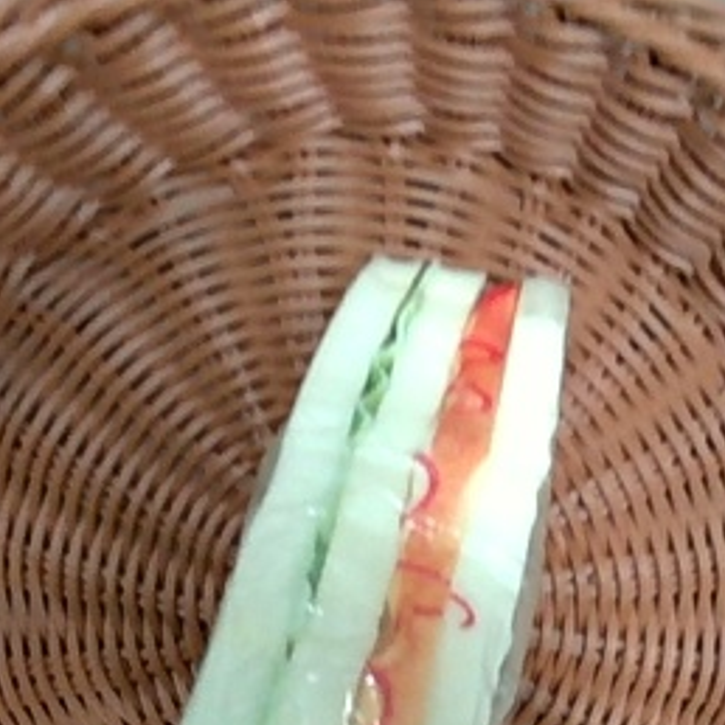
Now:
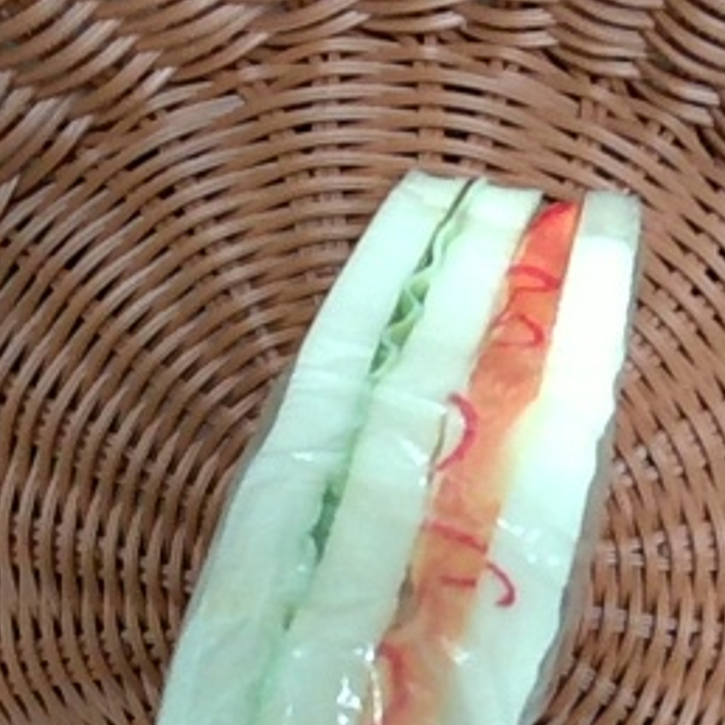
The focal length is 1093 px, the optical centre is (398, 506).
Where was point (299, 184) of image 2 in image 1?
[281, 262]
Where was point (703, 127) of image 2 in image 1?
[627, 220]
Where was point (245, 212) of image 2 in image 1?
[234, 285]
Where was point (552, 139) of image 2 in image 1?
[498, 227]
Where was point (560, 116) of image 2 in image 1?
[505, 209]
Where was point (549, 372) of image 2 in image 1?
[497, 432]
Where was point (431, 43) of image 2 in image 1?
[396, 145]
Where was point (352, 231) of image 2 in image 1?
[327, 305]
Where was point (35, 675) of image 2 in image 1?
[42, 688]
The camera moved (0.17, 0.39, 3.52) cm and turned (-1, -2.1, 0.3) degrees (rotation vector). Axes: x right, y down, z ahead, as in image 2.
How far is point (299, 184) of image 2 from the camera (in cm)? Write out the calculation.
Match in image 1: (281, 262)
Lens distortion: small
Without the rotation = (281, 262) rotated by (1, 2.1, -0.3) degrees = (320, 243)
Disparity in y = 243 - 184 = 59 px
Pixels from centre = 243 - 506 = -263 px
Depth = (focal length × move down - pixels from centre × move ahead) / disparity = (1093 × 0.39 - (-263) × 3.52) / 59 = (426.27 - (-925.76)) / 59 = 1352.03 / 59 = 22.9 cm
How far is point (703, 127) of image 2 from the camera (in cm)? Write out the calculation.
Match in image 1: (627, 220)
Lens distortion: small
Without the rotation = (627, 220) rotated by (1, 2.1, -0.3) degrees = (669, 196)
Disparity in y = 196 - 127 = 69 px
Pixels from centre = 196 - 506 = -310 px
Depth = (focal length × move down - pixels from centre × move ahead) / disparity = (1093 × 0.39 - (-310) × 3.52) / 69 = (426.27 - (-1091.2)) / 69 = 1517.47 / 69 = 22.0 cm
